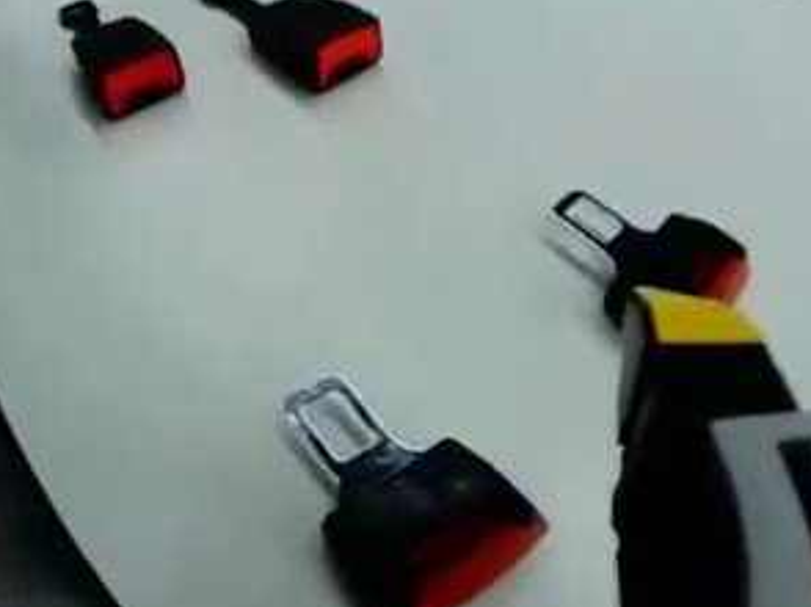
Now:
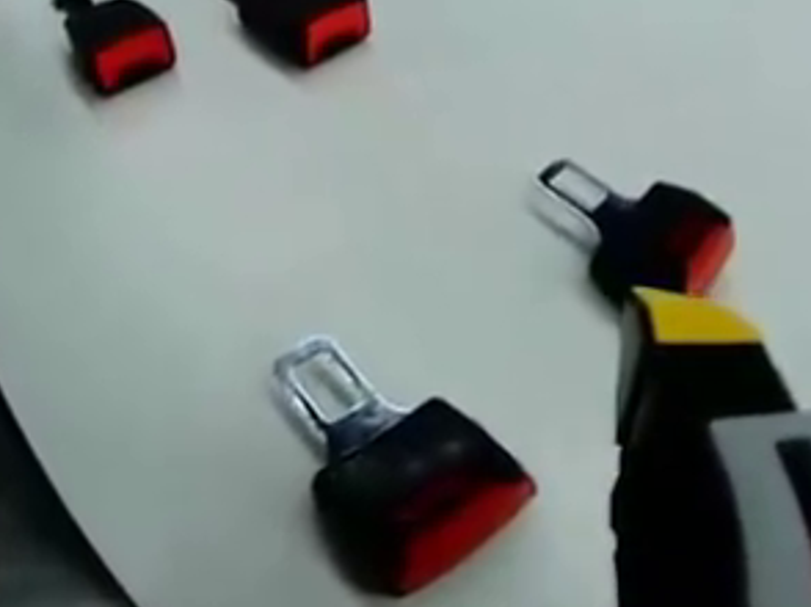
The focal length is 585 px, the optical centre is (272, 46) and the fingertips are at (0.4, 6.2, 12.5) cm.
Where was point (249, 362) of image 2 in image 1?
[260, 398]
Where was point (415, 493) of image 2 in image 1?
[426, 532]
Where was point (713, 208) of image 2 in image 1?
[728, 240]
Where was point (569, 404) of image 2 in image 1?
[579, 433]
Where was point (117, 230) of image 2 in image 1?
[125, 258]
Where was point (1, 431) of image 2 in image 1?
[2, 454]
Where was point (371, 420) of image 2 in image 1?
[383, 460]
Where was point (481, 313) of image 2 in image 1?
[494, 347]
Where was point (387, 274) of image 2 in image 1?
[399, 308]
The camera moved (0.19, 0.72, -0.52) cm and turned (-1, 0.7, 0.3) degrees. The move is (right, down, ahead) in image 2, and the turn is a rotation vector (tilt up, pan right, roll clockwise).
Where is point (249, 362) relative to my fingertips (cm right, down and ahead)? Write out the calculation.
Match in image 1: (260, 398)
Lens distortion: too large to triangulate
Depth by eye ≈ 17.5 cm
Right of the camera ≈ -0.8 cm
Down from the camera ≈ 10.6 cm
Offset = (right, down, depth) - fingertips = (-0.8, 10.6, 17.5) - (0.4, 6.2, 12.5) = (-1.2, 4.4, 5.0) cm
Would closing now pinch that exact spot? no
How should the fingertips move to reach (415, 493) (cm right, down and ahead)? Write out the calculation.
Match in image 1: (426, 532)
Lens distortion: too large to triangulate
Depth by eye ≈ 10.9 cm
Right of the camera ≈ 3.5 cm
Down from the camera ≈ 11.0 cm
Offset = (right, down, depth) - fingertips = (3.5, 11.0, 10.9) - (0.4, 6.2, 12.5) = (3.1, 4.8, -1.6) cm
Would closing now pinch that exact spot? no
